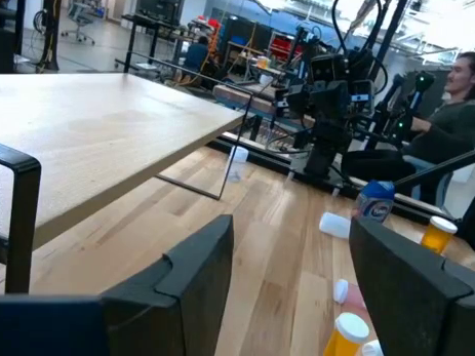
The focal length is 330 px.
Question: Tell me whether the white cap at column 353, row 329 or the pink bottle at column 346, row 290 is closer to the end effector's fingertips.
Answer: white cap

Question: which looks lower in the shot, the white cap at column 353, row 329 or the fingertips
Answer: the white cap at column 353, row 329

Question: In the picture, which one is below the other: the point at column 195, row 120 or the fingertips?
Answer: the fingertips

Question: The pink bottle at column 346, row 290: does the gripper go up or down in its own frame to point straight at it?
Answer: down

